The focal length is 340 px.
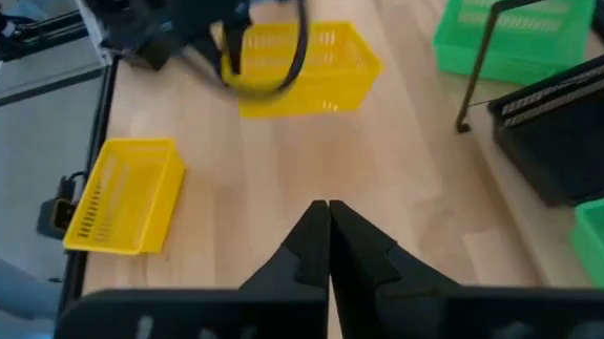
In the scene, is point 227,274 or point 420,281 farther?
point 227,274

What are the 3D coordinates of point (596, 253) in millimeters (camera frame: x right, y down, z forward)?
(219, 63, 262)

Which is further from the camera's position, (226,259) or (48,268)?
(48,268)

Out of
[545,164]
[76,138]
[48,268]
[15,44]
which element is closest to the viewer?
[545,164]

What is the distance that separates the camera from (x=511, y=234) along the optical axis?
359 millimetres

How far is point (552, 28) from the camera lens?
0.441 m

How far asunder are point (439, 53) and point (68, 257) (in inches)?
22.24

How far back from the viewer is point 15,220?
1.556 meters

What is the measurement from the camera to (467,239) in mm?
366

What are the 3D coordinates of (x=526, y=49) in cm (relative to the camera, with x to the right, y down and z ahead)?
(29.3, -15.6, 44.8)

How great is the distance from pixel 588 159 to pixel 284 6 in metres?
0.485

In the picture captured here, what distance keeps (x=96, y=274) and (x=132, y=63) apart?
1.227ft

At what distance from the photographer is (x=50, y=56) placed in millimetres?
2069

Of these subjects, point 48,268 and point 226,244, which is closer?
point 226,244

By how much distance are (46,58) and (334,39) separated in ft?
7.897

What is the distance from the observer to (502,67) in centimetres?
41.0

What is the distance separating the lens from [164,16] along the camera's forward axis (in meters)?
0.274

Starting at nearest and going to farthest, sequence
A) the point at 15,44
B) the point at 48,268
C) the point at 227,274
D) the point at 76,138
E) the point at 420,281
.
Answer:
1. the point at 420,281
2. the point at 227,274
3. the point at 15,44
4. the point at 48,268
5. the point at 76,138

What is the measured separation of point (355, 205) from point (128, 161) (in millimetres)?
330

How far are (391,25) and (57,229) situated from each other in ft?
1.815

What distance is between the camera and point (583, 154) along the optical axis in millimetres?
337

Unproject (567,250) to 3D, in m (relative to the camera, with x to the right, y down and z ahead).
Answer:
(0.230, 0.070, 0.302)

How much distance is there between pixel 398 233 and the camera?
1.260ft
